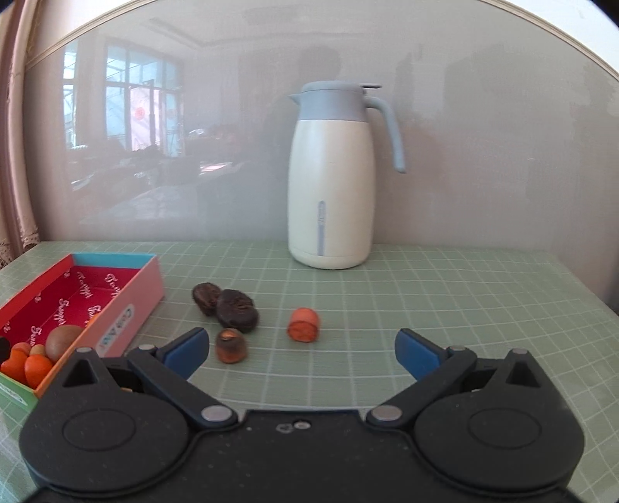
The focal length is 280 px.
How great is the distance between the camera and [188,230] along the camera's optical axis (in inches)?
21.57

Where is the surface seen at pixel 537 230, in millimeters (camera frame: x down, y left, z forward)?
(-72, -520, 479)

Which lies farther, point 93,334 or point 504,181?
point 504,181

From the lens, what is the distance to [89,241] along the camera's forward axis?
0.525 metres

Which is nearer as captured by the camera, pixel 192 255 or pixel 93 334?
pixel 93 334

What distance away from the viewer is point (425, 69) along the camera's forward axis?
387 millimetres

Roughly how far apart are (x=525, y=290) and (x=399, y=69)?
41.8 centimetres

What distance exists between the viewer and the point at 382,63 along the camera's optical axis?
39.3cm

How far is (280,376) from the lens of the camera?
237 millimetres

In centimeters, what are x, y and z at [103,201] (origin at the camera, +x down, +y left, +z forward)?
(-14.1, 45.5, 53.2)

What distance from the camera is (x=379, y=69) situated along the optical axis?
1.308 feet

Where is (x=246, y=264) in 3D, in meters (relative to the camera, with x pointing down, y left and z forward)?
(0.002, 0.087, 0.433)

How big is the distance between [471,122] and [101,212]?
2.623 ft

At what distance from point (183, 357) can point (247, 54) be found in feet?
1.658

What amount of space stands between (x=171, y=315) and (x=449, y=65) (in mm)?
592

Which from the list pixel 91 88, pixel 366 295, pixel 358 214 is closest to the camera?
pixel 366 295

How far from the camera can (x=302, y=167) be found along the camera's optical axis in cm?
37.7

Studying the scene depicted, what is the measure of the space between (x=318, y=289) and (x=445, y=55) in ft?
1.541

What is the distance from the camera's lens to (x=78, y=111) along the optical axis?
0.445 meters

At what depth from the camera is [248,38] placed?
1.275 ft

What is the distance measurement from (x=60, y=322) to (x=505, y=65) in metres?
0.847

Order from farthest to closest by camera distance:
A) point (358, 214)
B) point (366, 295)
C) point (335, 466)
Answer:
point (358, 214), point (366, 295), point (335, 466)
